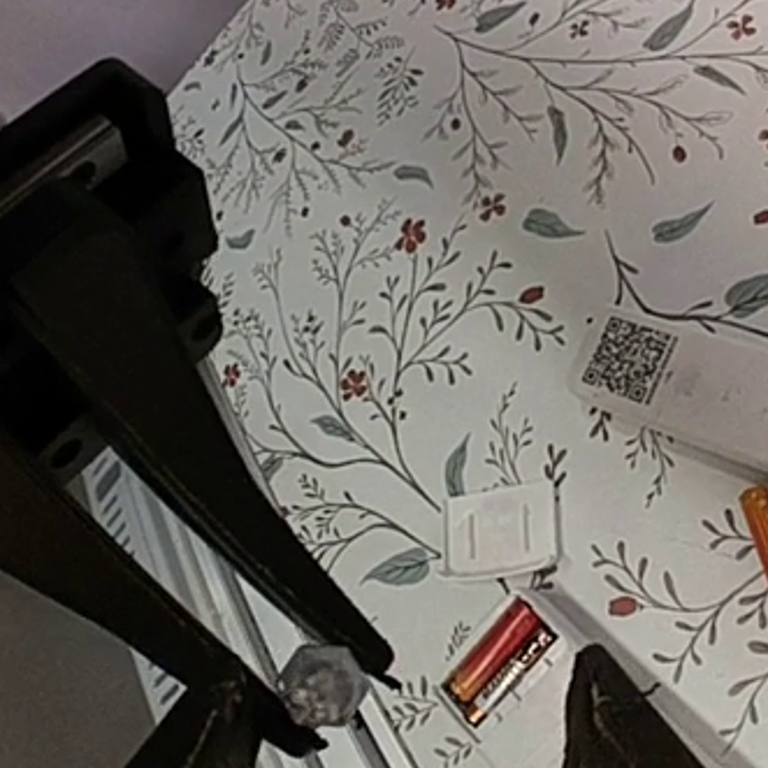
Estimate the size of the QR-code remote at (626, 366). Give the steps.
Actual size ≈ 2.6 cm
Opposite edges: (615, 393), (644, 325)
Size in pixels = sqrt((644 - 615)^2 + (393 - 325)^2) = 74 px
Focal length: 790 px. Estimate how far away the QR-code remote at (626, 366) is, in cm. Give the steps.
Depth = focal length * actual size / size in pixels = 790 * 2.6 / 74 = 27.8 cm
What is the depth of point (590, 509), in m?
0.268
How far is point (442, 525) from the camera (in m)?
0.302
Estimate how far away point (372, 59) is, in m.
0.475
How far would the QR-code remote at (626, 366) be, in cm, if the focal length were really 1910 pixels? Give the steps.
Depth = focal length * actual size / size in pixels = 1910 * 2.6 / 74 = 67.1 cm
